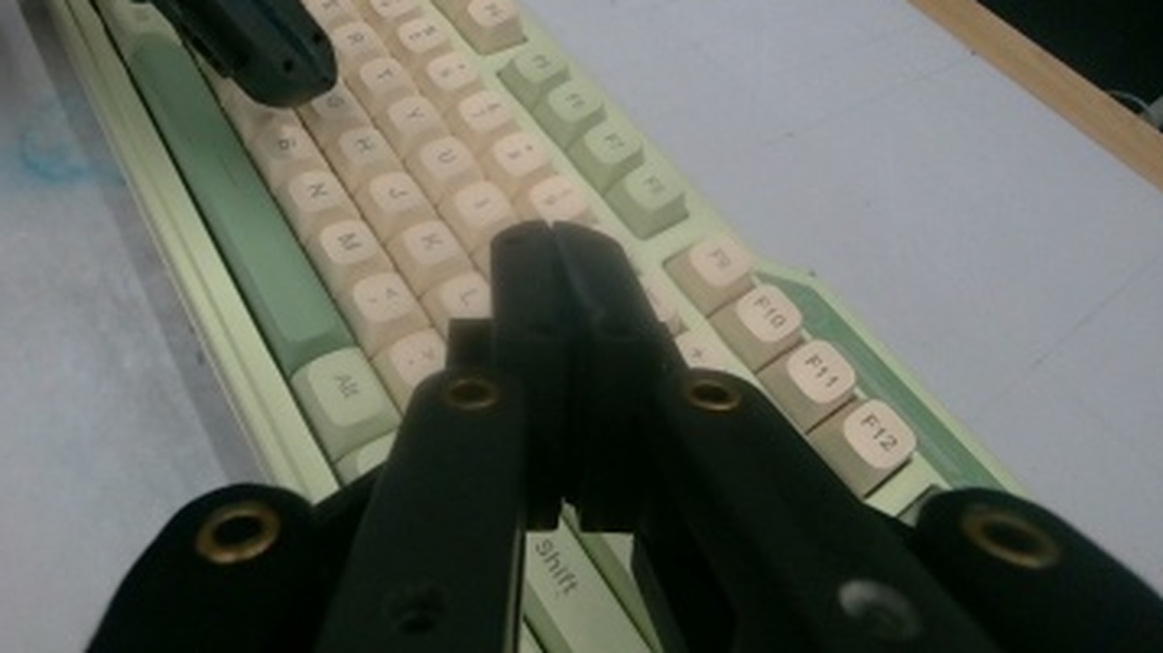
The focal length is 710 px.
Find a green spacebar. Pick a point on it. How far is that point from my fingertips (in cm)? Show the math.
Where the fingertips would meet: pixel (548, 304), depth ≈ 11.2 cm
Green spacebar: pixel (293, 313), depth ≈ 16.8 cm
Ahead = object depth - fingertip depth = 16.8 - 11.2 = 5.6 cm
Right of the fingertips ≈ -5.6 cm
Down from the fingertips ≈ 0.6 cm
Total distance = sqrt(ahead^2 + right^2 + down^2) = sqrt(5.6^2 + (-5.6)^2 + 0.6^2) = 7.9 cm
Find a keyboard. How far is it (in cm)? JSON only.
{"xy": [329, 206], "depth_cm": 18.6}
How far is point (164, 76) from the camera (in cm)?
20.5
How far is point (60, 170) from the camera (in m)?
0.213
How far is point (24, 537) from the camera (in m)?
0.154
